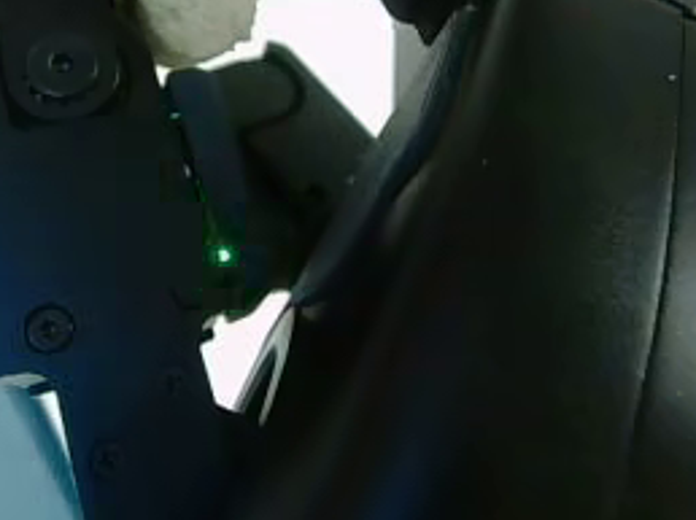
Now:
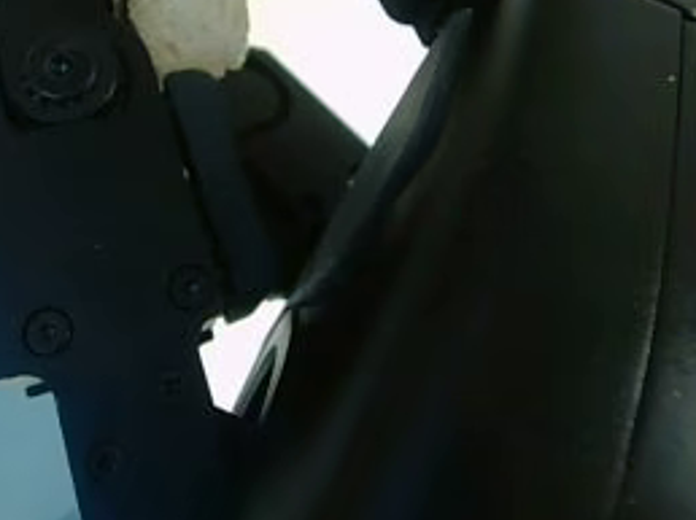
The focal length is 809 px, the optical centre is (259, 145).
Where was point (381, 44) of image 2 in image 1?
hidden
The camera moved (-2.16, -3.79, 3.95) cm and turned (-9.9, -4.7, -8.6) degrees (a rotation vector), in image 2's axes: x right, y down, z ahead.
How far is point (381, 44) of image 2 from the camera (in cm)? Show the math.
In image 1: hidden, so can't triangulate
Depth ≈ 47.6 cm
